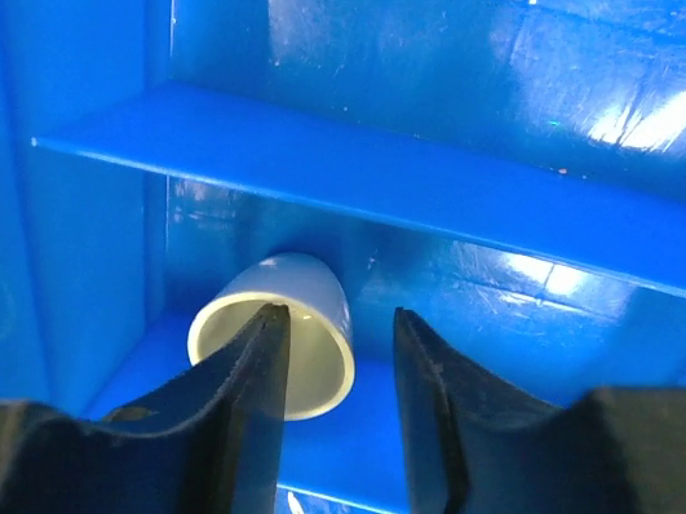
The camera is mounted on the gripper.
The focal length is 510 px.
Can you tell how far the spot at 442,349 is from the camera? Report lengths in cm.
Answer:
Around 10.8 centimetres.
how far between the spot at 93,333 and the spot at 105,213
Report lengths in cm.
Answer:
Around 3.3 centimetres.
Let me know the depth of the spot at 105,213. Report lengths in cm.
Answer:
Around 12.5 centimetres.
